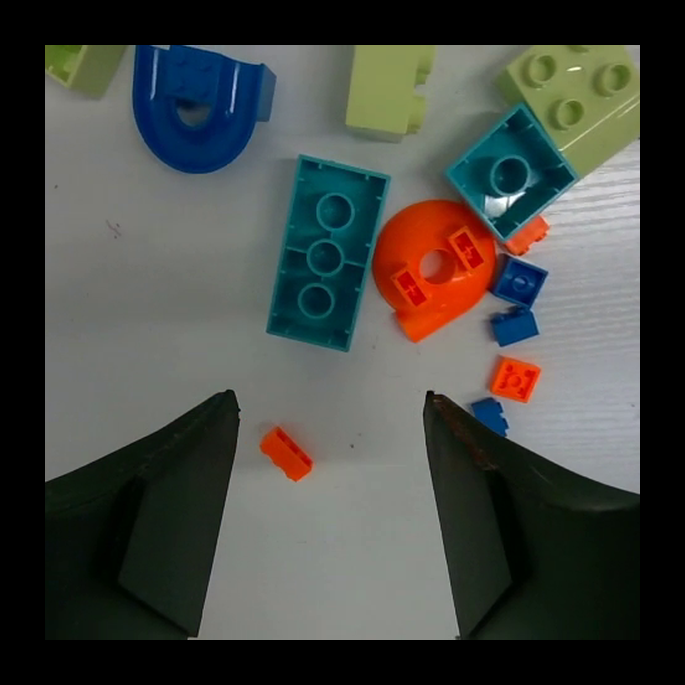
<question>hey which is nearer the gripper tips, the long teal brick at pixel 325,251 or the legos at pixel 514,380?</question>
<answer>Closest is the long teal brick.</answer>
